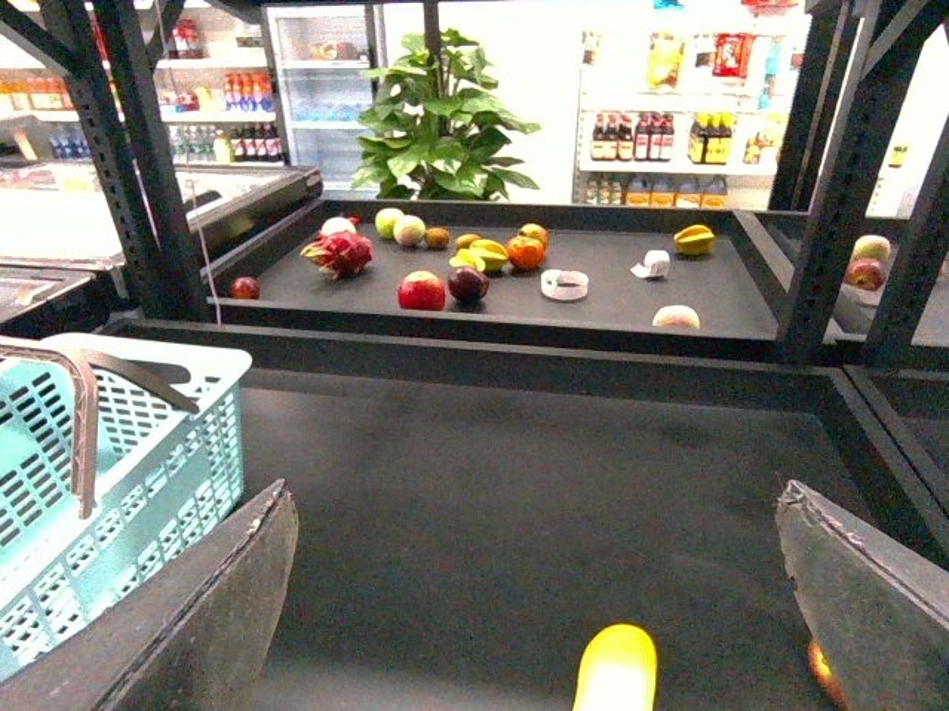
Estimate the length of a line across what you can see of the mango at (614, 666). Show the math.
True size ≈ 6.6 cm
Edge pixels: (579, 666), (657, 666)
Size in pixels = 657 - 579 = 78 px
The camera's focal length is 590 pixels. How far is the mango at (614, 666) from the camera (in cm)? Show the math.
Depth = focal length * true size / size in pixels = 590 * 6.6 / 78 = 49.9 cm
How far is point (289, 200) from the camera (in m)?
1.50
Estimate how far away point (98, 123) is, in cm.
83.2
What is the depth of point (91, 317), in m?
0.97
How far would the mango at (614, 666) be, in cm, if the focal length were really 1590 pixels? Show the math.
Depth = focal length * true size / size in pixels = 1590 * 6.6 / 78 = 134.5 cm
